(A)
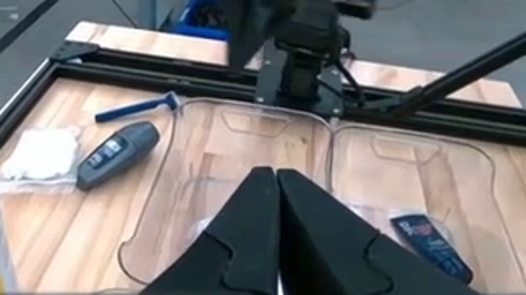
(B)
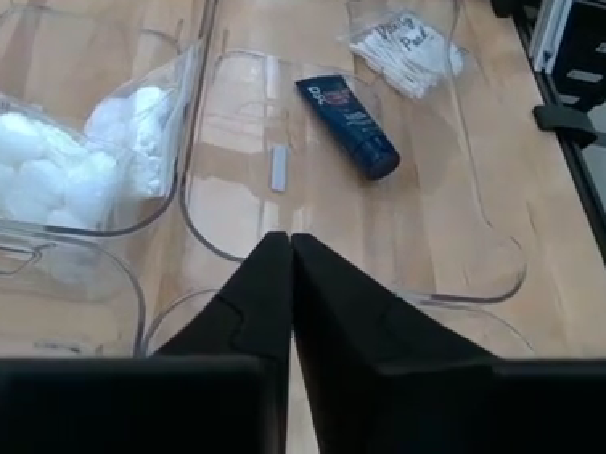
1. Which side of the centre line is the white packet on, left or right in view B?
right
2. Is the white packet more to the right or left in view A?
left
